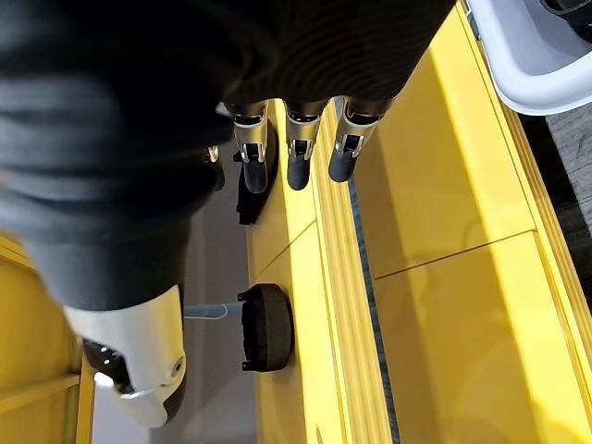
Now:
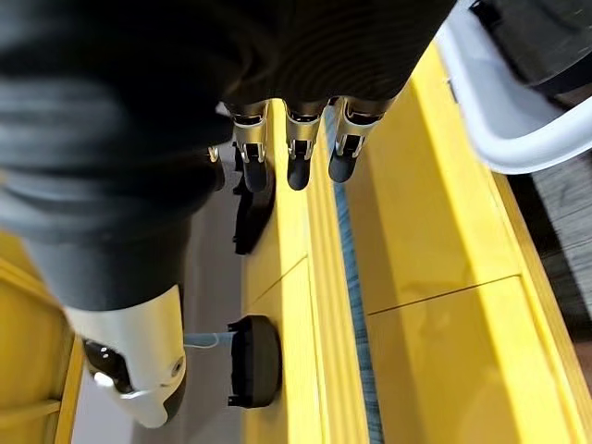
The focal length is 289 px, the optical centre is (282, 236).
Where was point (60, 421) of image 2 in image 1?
[82, 392]
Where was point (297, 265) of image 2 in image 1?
[305, 230]
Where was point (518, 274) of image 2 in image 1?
[533, 229]
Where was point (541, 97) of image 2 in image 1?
[572, 28]
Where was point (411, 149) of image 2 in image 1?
[419, 102]
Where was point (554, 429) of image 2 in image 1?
[566, 381]
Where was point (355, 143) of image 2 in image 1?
on the gripper
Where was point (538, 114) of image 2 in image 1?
[567, 50]
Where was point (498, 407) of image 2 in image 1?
[508, 361]
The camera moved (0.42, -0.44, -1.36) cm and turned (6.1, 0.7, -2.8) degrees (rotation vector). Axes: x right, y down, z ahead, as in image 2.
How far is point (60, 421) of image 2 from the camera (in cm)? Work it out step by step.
In image 1: (82, 392)
Lens distortion: small
With the camera's turn undone = (82, 392) rotated by (-6.1, -0.7, 2.8) degrees = (55, 425)
Shift in x = 55 - 60 = -5 px, too small to triangulate
Depth by eye ≈ 46.4 cm
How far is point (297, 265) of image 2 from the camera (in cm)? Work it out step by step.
In image 1: (305, 230)
Lens distortion: small
With the camera's turn undone = (305, 230) rotated by (-6.1, -0.7, 2.8) degrees = (301, 262)
Shift in x = 301 - 297 = 4 px, too small to triangulate
Depth by eye ≈ 33.3 cm
